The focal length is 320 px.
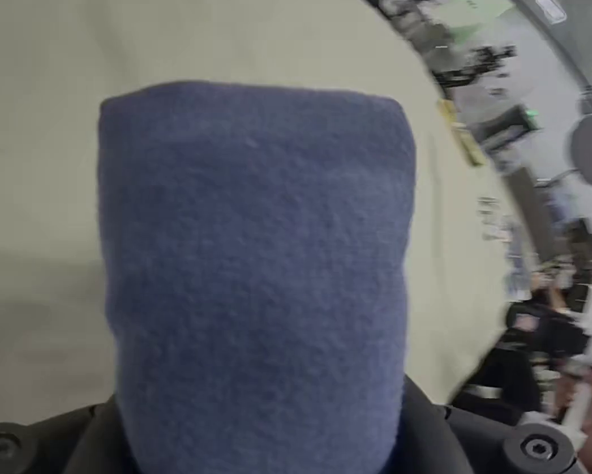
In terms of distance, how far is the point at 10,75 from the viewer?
0.383ft

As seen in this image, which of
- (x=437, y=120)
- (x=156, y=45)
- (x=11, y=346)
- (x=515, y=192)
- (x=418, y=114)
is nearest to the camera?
(x=11, y=346)

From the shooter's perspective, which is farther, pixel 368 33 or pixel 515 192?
pixel 515 192

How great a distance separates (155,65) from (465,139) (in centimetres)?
116.0

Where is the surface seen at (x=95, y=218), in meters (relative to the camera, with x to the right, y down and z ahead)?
(-0.104, -0.007, 0.146)

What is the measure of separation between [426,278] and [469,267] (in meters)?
0.24

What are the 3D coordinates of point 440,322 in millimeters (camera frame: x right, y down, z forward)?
(198, 122, 412)

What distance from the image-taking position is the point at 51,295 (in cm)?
12.0

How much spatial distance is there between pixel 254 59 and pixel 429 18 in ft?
17.58

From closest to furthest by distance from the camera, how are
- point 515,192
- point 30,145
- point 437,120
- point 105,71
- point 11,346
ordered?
1. point 11,346
2. point 30,145
3. point 105,71
4. point 437,120
5. point 515,192

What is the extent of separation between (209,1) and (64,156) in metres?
0.26

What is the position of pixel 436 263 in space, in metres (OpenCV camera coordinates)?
(0.215, 0.046, 0.466)

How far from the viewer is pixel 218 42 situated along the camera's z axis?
0.874 feet

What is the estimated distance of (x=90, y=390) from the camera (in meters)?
0.12

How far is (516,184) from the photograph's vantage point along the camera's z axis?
3.22 m

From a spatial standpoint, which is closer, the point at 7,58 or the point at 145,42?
the point at 7,58

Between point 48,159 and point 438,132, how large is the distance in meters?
0.94

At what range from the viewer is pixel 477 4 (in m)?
4.05

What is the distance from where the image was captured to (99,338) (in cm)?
13.2

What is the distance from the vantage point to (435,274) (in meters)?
0.45

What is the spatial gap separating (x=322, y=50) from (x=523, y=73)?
5706mm

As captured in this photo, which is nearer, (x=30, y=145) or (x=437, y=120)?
(x=30, y=145)

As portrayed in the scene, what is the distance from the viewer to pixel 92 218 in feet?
0.47
